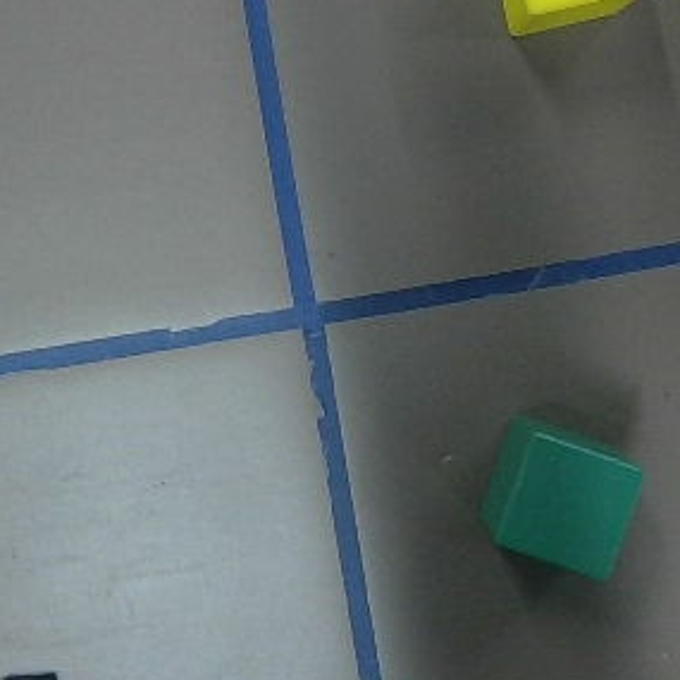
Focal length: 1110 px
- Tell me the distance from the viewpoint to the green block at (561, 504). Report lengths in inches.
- Roughly 17.6 in.
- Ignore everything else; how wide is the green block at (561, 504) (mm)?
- Roughly 57 mm.
